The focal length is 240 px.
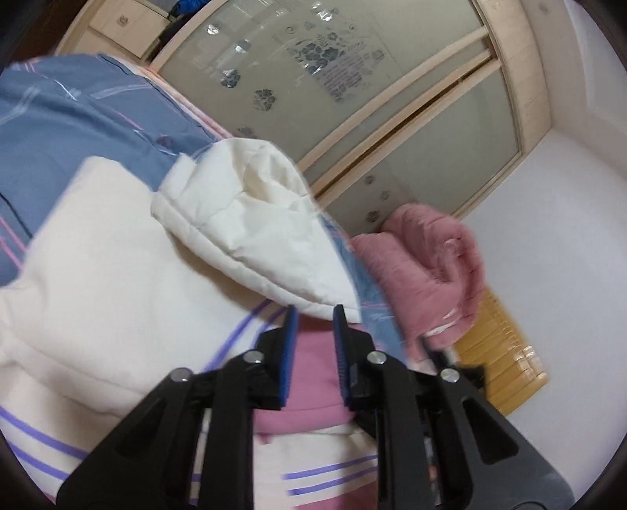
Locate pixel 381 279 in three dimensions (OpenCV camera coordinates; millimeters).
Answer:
(260, 113, 905)

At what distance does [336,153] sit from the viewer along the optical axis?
40.82 inches

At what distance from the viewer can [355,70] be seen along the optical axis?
77.6 cm

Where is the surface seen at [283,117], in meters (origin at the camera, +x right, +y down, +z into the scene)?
(-0.123, -0.532, 0.858)

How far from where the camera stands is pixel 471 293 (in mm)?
955

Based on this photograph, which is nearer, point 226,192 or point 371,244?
point 226,192

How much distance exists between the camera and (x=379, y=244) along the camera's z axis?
1.046 meters

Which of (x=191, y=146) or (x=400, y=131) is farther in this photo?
(x=400, y=131)

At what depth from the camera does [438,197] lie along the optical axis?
4.324 ft

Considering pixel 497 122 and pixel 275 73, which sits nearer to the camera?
pixel 275 73

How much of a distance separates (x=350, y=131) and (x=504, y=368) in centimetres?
139.4

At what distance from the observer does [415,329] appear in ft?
2.470

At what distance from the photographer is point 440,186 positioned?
1264mm

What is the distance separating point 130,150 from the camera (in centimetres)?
23.9

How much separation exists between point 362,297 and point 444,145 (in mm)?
957

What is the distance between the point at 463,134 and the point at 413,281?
3.006ft

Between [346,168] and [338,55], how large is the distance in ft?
1.788
